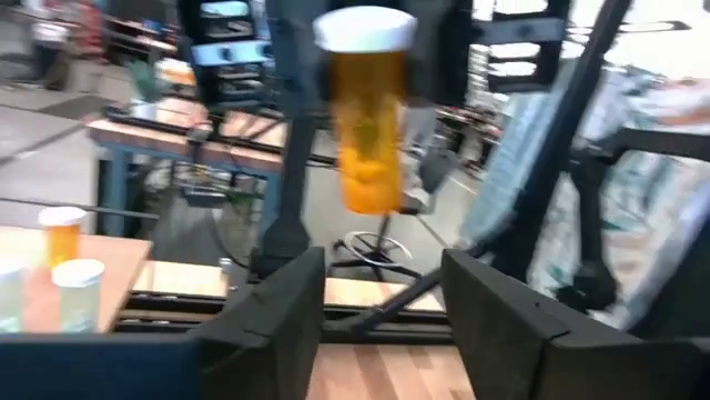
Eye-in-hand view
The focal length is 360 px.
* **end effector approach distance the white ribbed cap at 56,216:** 19.9 centimeters.
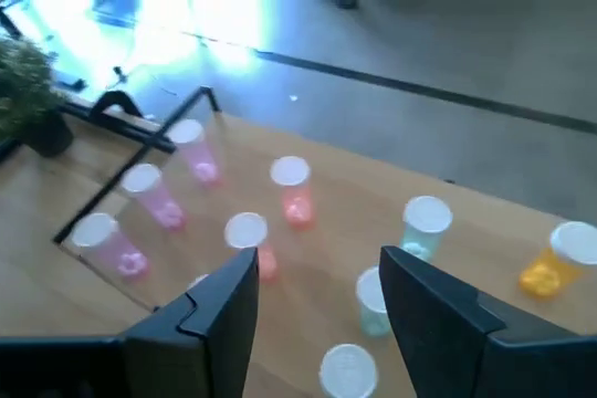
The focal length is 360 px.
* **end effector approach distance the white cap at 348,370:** 3.8 centimeters.
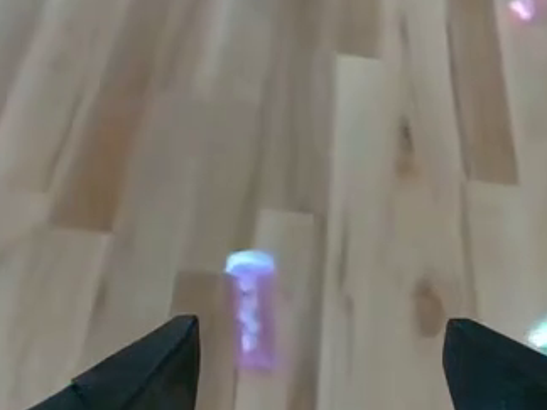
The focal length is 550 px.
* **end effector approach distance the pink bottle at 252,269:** 20.2 centimeters.
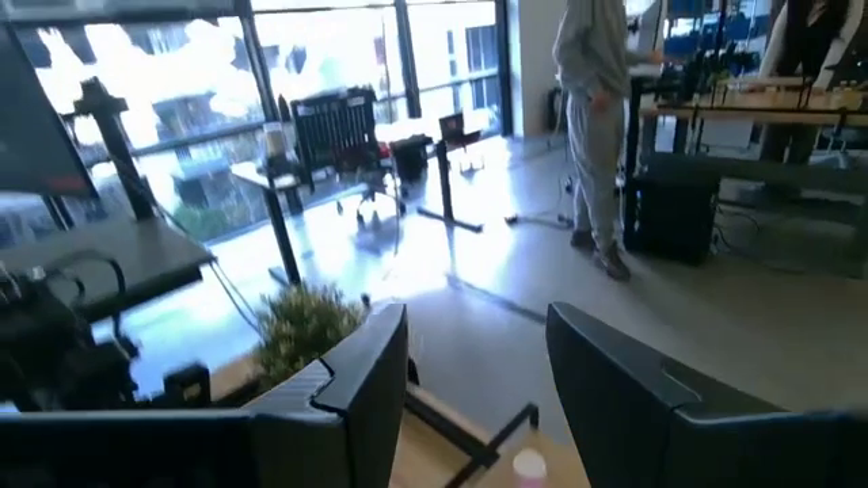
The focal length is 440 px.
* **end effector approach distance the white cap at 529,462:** 18.5 centimeters.
